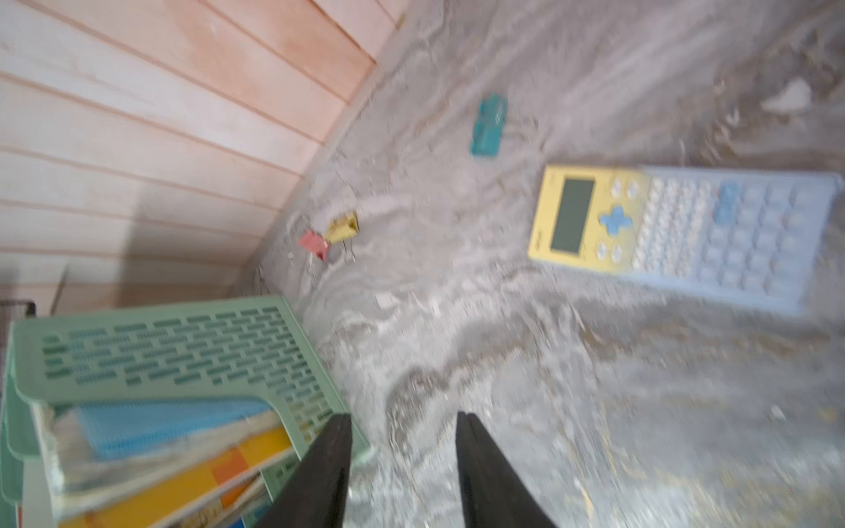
> How far past the fingertips, in the pointing direction, is the yellow clip located at (341, 229)?
(1) 6.9 centimeters
(2) 14.7 centimeters
(3) 31.1 centimeters
(4) 65.9 centimeters
3
> The yellow clip located at (341, 229) — left of the gripper or not?
(1) No
(2) Yes
2
